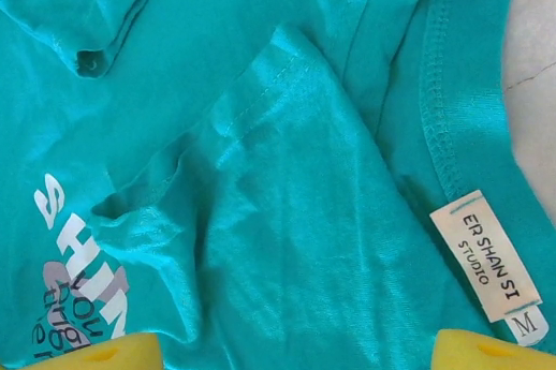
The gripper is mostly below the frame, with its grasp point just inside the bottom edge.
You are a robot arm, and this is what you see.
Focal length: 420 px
end effector tip to the collar label near (491,267) distance ... 2.7 in
the teal cloth near (273,205) along-axis offset from the gripper tips ... 3.1 in
left/right shift for the teal cloth near (273,205) ... 0.3 in left
